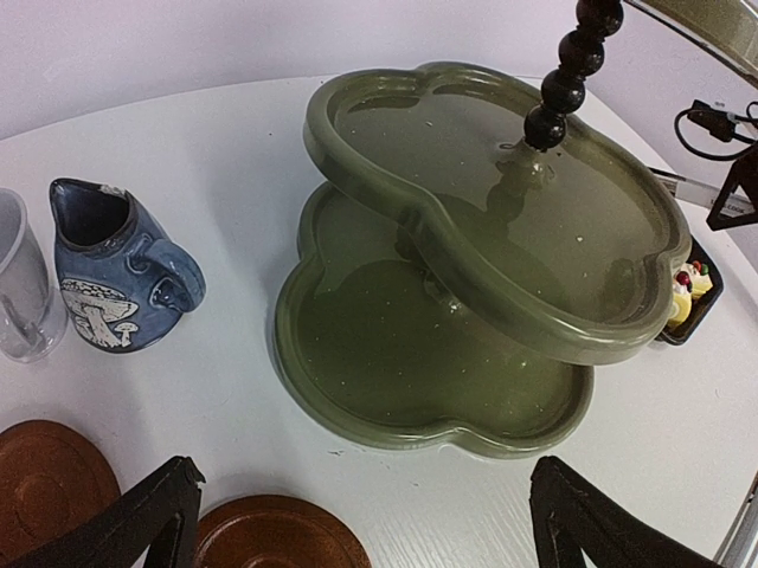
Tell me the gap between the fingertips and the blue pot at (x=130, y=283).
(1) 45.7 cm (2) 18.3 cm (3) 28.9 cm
2
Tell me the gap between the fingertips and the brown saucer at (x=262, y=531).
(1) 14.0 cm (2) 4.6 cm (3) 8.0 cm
1
